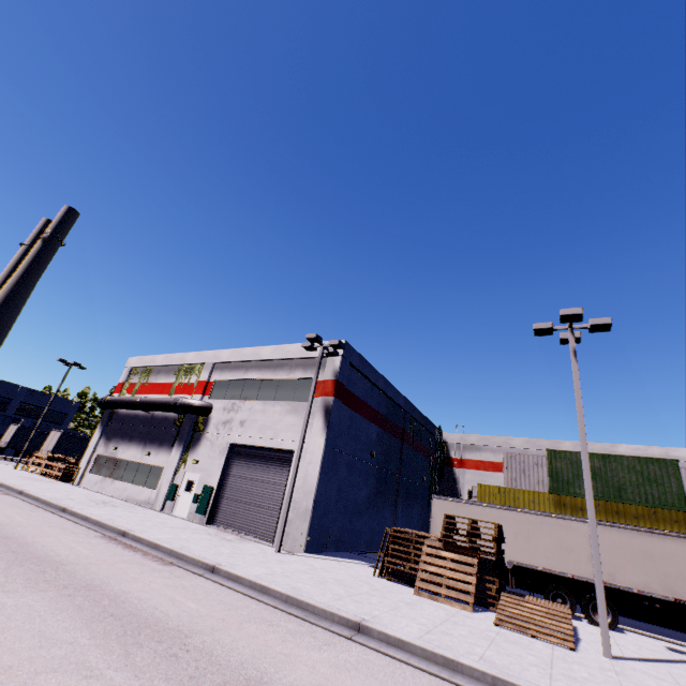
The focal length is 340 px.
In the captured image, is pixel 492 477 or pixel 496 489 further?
pixel 492 477

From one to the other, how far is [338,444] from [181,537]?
8501mm

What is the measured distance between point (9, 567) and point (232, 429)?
13.8 metres

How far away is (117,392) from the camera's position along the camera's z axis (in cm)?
3002

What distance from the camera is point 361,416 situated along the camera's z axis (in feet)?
71.5

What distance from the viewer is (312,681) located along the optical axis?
5.57 meters

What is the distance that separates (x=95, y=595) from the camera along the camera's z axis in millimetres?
7273

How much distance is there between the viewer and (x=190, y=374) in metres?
26.3

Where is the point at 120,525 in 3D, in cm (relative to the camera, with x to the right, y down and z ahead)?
(-883, 726, 1362)

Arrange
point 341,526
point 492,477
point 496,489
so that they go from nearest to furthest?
point 341,526 → point 496,489 → point 492,477

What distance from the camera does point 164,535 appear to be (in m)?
13.5

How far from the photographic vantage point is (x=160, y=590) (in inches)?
328

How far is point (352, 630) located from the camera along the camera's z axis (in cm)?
789

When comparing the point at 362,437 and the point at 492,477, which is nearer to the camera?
the point at 362,437

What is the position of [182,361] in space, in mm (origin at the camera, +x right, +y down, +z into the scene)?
(-12709, 1488, 27203)

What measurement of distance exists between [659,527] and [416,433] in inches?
631

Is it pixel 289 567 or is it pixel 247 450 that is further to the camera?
pixel 247 450

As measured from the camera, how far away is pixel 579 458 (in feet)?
70.3

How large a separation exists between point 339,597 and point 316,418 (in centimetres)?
960

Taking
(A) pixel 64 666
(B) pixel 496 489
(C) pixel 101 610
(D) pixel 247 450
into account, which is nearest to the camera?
(A) pixel 64 666

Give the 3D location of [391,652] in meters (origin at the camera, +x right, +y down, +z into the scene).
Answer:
(1.01, 6.42, 7.12)

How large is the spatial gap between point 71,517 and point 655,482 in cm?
2954

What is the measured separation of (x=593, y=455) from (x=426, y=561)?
49.9 feet
